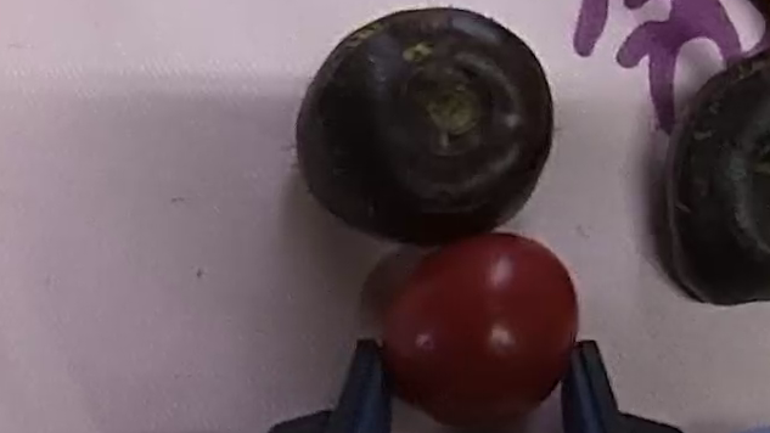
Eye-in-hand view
Prompt: What is the larger object in real life, the dark fruit near (422, 125) or the red tomato near (479, 330)?
a: the red tomato
b: the dark fruit
Response: b

Prompt: i want the dark fruit near (422, 125) where the red tomato near (479, 330) is. how far left/right, up/down and forward/back in camera terms?
a: 0.4 inches to the right; 1.2 inches up; 0.4 inches back
b: 0.4 inches to the right; 1.2 inches down; 0.4 inches back
Response: b

